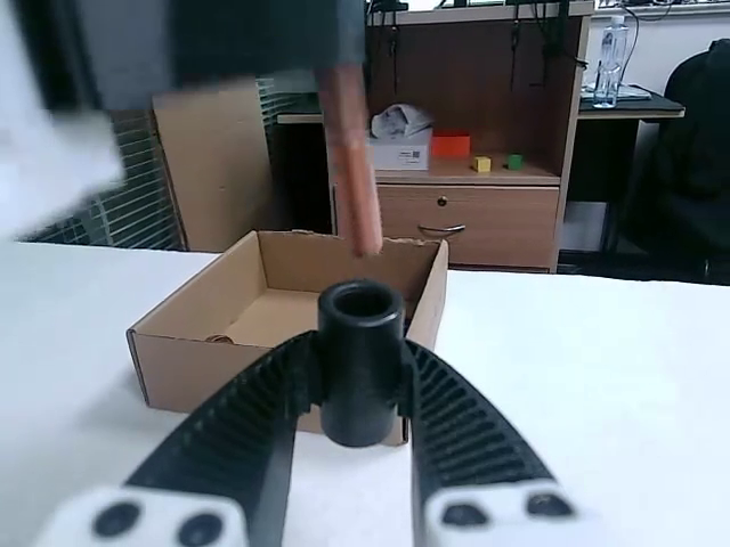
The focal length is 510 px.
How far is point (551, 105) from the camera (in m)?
1.280
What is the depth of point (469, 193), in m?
1.208
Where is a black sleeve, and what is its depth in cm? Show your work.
Location: (361, 359)
Endpoints: (361, 280), (365, 446)
Size in pixels = √((365 − 361)² + (446 − 280)²) = 166 px
Physical size ≈ 4.3 cm
Depth = focal length × physical size ÷ size in pixels = 510 × 4.3 ÷ 166 = 13.2 cm
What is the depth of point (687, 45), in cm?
185.1
